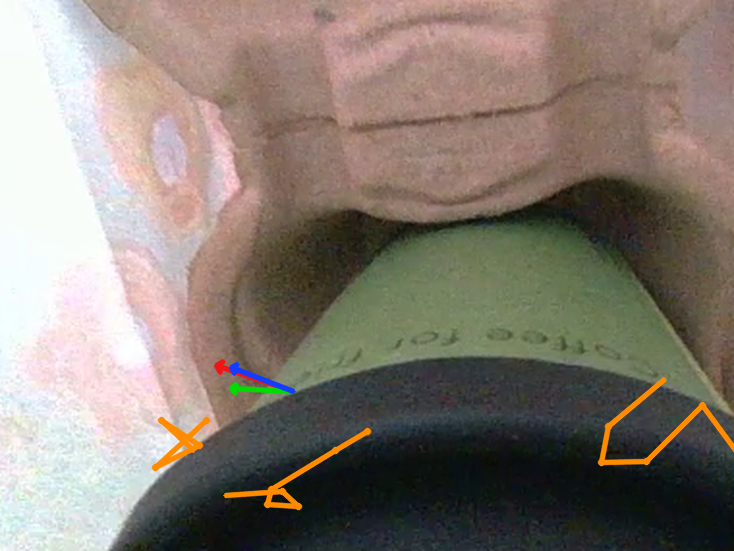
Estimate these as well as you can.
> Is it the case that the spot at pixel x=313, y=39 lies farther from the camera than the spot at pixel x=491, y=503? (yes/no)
Yes
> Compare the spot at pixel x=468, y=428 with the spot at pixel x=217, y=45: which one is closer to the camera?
The spot at pixel x=468, y=428
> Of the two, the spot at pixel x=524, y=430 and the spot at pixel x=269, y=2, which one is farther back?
The spot at pixel x=269, y=2
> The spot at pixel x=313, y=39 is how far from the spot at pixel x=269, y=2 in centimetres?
1.2 cm
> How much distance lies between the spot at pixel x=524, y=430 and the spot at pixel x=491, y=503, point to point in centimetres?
0.7 cm
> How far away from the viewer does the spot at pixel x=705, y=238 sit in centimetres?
15.4 cm
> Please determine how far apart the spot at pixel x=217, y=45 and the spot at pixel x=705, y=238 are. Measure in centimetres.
10.7 cm
